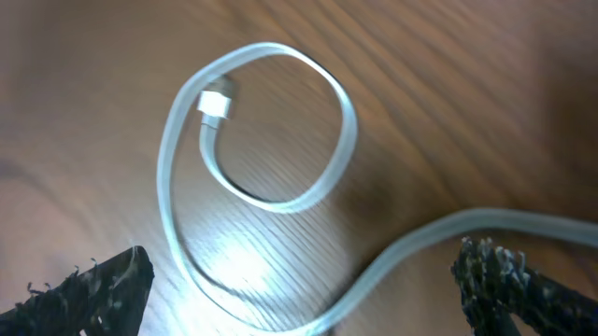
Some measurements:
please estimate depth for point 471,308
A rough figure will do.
Roughly 9cm.
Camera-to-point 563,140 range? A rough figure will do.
Roughly 16cm.
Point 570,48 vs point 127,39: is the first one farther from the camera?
No.
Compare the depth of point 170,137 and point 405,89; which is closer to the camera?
Point 405,89.
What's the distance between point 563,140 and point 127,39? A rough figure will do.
Roughly 29cm.
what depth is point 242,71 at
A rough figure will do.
Roughly 20cm.
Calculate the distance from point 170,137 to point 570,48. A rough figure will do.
Roughly 24cm.
